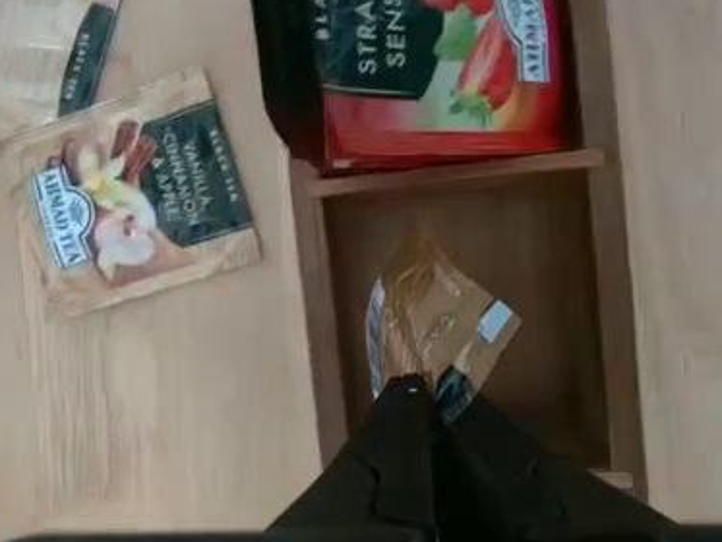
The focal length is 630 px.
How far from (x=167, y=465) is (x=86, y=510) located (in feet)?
0.116

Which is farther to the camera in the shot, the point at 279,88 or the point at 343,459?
the point at 279,88

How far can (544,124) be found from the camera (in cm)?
13.2

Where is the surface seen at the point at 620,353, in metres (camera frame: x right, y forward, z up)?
(0.063, 0.151, -0.020)

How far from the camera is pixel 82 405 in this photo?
0.709 feet

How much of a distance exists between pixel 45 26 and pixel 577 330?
0.194 m

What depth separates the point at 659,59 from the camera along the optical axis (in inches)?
7.35

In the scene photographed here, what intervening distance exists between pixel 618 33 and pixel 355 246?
0.338 ft

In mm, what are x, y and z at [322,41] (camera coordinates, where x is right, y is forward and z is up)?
(-6, 105, 38)

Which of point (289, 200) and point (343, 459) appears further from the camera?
point (289, 200)

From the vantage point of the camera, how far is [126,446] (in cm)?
21.5

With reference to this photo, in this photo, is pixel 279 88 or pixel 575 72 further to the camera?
pixel 575 72

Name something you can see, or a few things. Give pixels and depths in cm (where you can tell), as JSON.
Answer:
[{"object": "red sachets", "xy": [438, 33], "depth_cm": 11.4}, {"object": "tan sachet", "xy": [424, 320]}, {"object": "wooden tray", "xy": [314, 295]}]

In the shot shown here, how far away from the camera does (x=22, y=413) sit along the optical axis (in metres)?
0.219

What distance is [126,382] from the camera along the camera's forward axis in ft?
0.701

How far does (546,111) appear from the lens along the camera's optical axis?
0.433 feet

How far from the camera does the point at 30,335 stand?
21.7cm

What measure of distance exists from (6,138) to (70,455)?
0.111 meters
